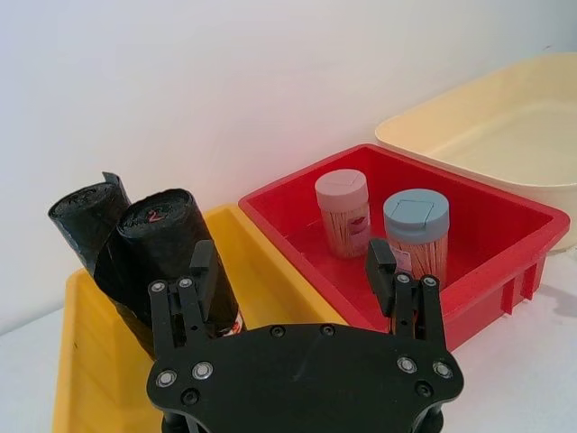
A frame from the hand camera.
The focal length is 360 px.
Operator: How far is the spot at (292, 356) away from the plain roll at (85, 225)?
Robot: Close to 183 millimeters.
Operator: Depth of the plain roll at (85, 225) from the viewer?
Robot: 228 millimeters.
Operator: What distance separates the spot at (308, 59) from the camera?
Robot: Approximately 457 millimeters.
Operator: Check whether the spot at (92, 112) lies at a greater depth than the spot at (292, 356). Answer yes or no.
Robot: yes
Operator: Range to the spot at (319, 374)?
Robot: Approximately 102 millimeters.
